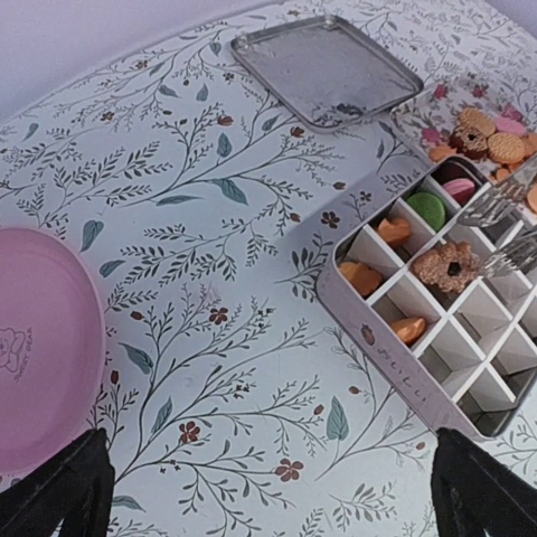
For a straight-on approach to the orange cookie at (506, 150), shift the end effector 27.1cm to the right and 4.6cm up.
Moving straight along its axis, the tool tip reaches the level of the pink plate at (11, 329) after 14.7cm.
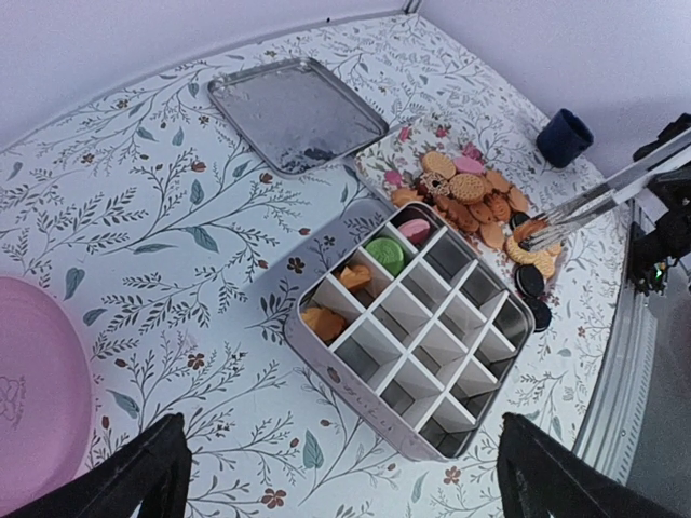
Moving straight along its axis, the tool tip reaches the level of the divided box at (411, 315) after 20.3cm.
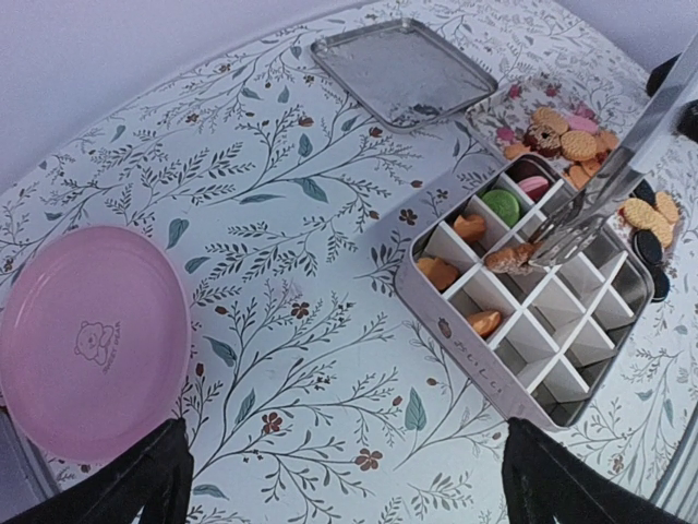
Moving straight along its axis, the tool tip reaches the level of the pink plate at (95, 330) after 14.6cm.
